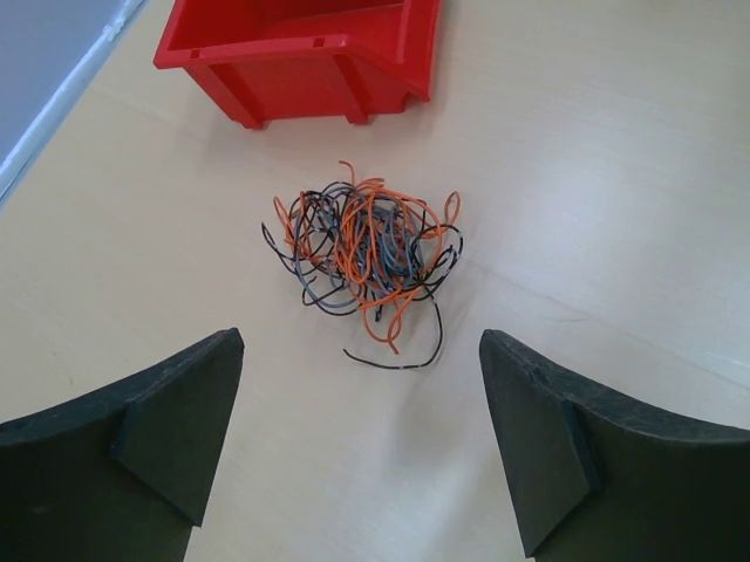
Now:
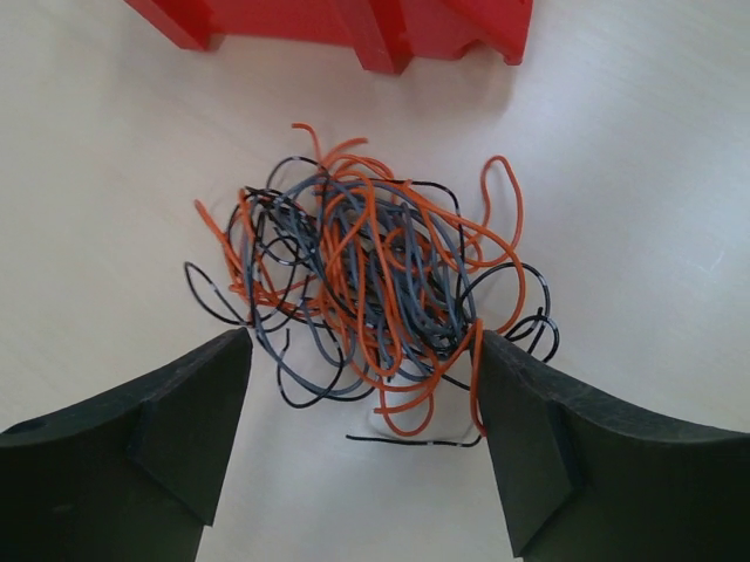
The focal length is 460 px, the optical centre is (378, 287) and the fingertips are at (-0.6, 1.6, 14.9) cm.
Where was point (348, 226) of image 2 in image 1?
[355, 208]
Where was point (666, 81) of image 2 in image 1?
[518, 105]
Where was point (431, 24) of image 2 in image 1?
[379, 87]
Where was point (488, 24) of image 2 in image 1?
[408, 82]
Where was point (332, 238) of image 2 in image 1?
[346, 214]
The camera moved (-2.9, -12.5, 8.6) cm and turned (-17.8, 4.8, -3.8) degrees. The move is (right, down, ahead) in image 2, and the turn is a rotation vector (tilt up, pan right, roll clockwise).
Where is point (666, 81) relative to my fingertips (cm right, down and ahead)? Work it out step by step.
Same point in image 1: (518, 105)
Lens distortion: small
With the camera's turn undone = (518, 105) rotated by (17.8, -4.8, 3.8) degrees = (518, -71)
Disparity in y = -71 - 81 = -152 px
Pixels from centre = -71 - 287 = -358 px
Depth = (focal length * move down - pixels from centre * move ahead) / disparity = (460 * (-12.5) - (-358) * 8.6) / (-152) = (-5750 - (-3078.8)) / (-152) = -2671.2 / (-152) = 17.6 cm
Right of the camera: about 11.2 cm
Down from the camera: about -8.0 cm
From the fingertips = (right, down, depth) - fingertips = (11.2, -8.0, 17.6) - (-0.6, 1.6, 14.9) = (11.8, -9.6, 2.7) cm
Between the fingers? no
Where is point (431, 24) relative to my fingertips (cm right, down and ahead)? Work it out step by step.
Same point in image 1: (379, 87)
Lens distortion: small
With the camera's turn undone = (379, 87) rotated by (17.8, -4.8, 3.8) degrees = (358, -119)
Disparity in y = -119 - 24 = -143 px
Pixels from centre = -119 - 287 = -406 px
Depth = (focal length * move down - pixels from centre * move ahead) / disparity = (460 * (-12.5) - (-406) * 8.6) / (-143) = (-5750 - (-3491.6)) / (-143) = -2258.4 / (-143) = 15.8 cm
Right of the camera: about 1.9 cm
Down from the camera: about -9.2 cm
From the fingertips = (right, down, depth) - fingertips = (1.9, -9.2, 15.8) - (-0.6, 1.6, 14.9) = (2.5, -10.8, 0.9) cm
Between the fingers? no
